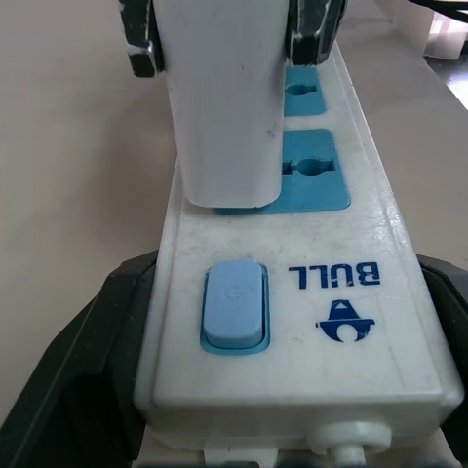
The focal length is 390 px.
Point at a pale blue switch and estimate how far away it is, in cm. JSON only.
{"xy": [234, 312], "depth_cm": 7.0}
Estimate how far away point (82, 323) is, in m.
0.069
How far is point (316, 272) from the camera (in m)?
0.079
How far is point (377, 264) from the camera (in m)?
0.079
